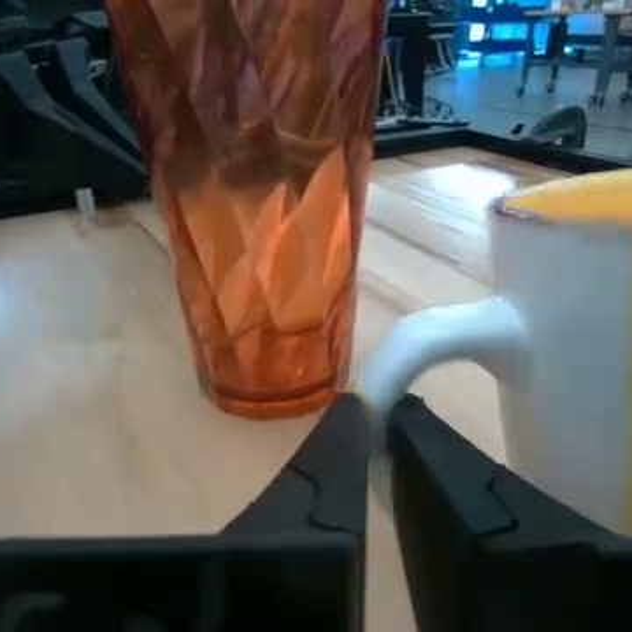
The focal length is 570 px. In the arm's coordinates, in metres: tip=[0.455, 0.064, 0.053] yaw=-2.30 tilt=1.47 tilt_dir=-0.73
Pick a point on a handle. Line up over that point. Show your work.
Handle: pixel (434, 351)
Going straight down, the gripper lands at: (387, 416)
Offset right in the image ≈ 0.008 m
Offset up in the image ≈ 0.000 m
Image right, in the arm's axes = (cos(yaw), sin(yaw)) = (cos(-2.30), sin(-2.30)) = (-0.666, -0.746)
Image up, in the arm's axes = (-sin(yaw), cos(yaw)) = (0.746, -0.666)
Move = offset right * image right + offset up * image up = 0.008 * (-0.666, -0.746) + 0.000 * (0.746, -0.666) = (-0.005, -0.006) m
Target = tip + move = (0.455, 0.064) + (-0.005, -0.006) = (0.450, 0.058) m
Length of the move = sqrt((-0.005)^2 + (-0.006)^2) = 0.008 m
Lined up to begin with (within 0.02 m)? 0.008 < 0.02, so yes
